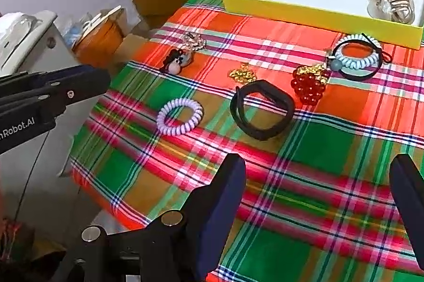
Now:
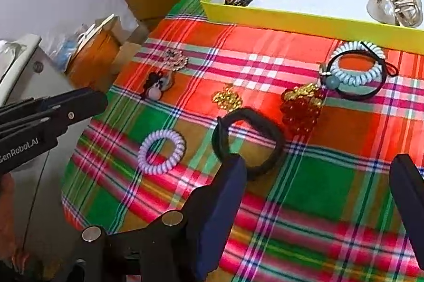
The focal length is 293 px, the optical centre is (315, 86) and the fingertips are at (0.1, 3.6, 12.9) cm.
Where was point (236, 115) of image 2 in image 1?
[252, 86]
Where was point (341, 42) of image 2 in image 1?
[344, 34]
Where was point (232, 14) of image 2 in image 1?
[249, 5]
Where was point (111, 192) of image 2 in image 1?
[126, 153]
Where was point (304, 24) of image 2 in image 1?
[313, 18]
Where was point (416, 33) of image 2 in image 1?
[408, 29]
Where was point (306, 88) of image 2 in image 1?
[314, 67]
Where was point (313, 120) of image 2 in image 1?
[319, 94]
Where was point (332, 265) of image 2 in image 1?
[333, 213]
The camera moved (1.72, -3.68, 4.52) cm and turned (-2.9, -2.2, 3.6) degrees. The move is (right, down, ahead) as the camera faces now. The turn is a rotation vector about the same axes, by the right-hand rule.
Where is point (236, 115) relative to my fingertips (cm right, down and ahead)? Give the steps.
Same point in image 1: (252, 86)
Lens distortion: small
Without the rotation = (252, 86) rotated by (2.9, 2.2, -3.6) degrees = (263, 75)
Disparity in y = 75 - 115 = -40 px
Pixels from centre = 75 - 86 = -11 px
Depth = (focal length × move down - pixels from centre × move ahead) / disparity = (293 × (-3.68) - (-11) × 4.52) / (-40) = (-1078.24 - (-49.72)) / (-40) = -1028.52 / (-40) = 25.7 cm
Right of the camera ≈ -7.2 cm
Down from the camera ≈ 2.6 cm
From the fingertips = (right, down, depth) - fingertips = (-7.2, 2.6, 25.7) - (0.1, 3.6, 12.9) = (-7.3, -1.0, 12.8) cm
Would the fingertips close on that exact spot? no
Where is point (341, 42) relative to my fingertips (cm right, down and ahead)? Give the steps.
Same point in image 1: (344, 34)
Lens distortion: small
Without the rotation = (344, 34) rotated by (2.9, 2.2, -3.6) degrees = (352, 16)
Disparity in y = 16 - 42 = -26 px
Pixels from centre = 16 - 86 = -70 px
Depth = (focal length × move down - pixels from centre × move ahead) / disparity = (293 × (-3.68) - (-70) × 4.52) / (-26) = (-1078.24 - (-316.4)) / (-26) = -761.84 / (-26) = 29.3 cm
Right of the camera = (x - centre x) × depth / focal length = (341 - 315) × 29.3 / 293 = 2.6 cm
Down from the camera = (y - centre y) × depth / focal length = (42 - 86) × 29.3 / 293 = -4.4 cm
From the fingertips = (right, down, depth) - fingertips = (2.6, -4.4, 29.3) - (0.1, 3.6, 12.9) = (2.5, -8.0, 16.4) cm
Would the fingertips close on that exact spot? no
